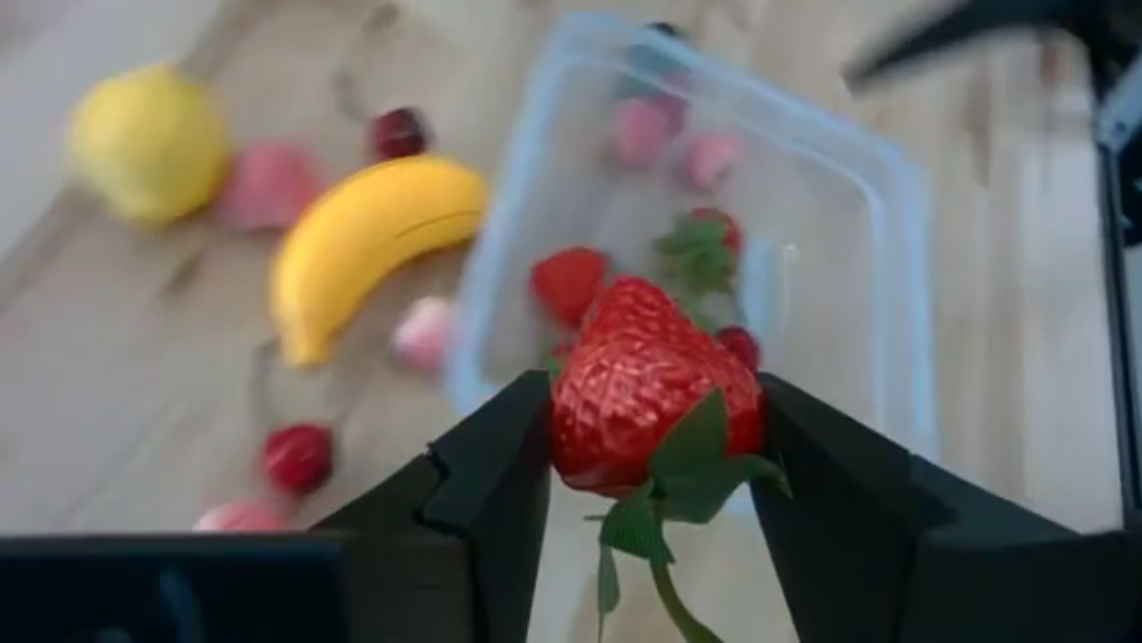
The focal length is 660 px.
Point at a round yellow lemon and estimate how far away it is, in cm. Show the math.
Pixel: (146, 138)
Opposite edges: (118, 75), (181, 220)
Span in the image = sqrt((181 - 118)**2 + (220 - 75)**2) = 158 px
Actual span ~ 4.9 cm
Depth = focal length * actual span / span in the image = 660 * 4.9 / 158 = 20.5 cm
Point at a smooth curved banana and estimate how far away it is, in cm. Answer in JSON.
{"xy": [362, 243], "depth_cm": 22.4}
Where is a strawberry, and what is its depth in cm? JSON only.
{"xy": [645, 393], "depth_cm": 9.0}
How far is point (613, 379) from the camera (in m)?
0.093
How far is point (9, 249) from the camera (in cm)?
20.8
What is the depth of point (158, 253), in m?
0.224
